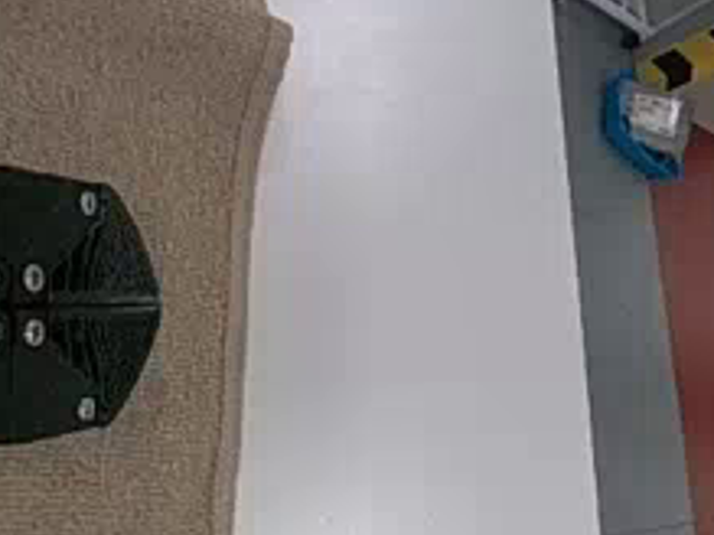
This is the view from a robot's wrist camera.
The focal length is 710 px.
### Report the depth value at pixel (x=451, y=477).
29.2 cm

### Report the depth value at pixel (x=575, y=102).
196.4 cm

### Report the depth value at pixel (x=516, y=533).
30.7 cm

### Report the depth value at pixel (x=138, y=504).
21.4 cm

### Report the depth value at pixel (x=546, y=239).
37.1 cm

### Report the depth value at pixel (x=317, y=471).
25.6 cm

### Find the real distance, not the image one, between pixel (x=516, y=533) and pixel (x=546, y=239).
15.1 cm

### What distance is pixel (x=692, y=477) from the camera at?
191.1 cm

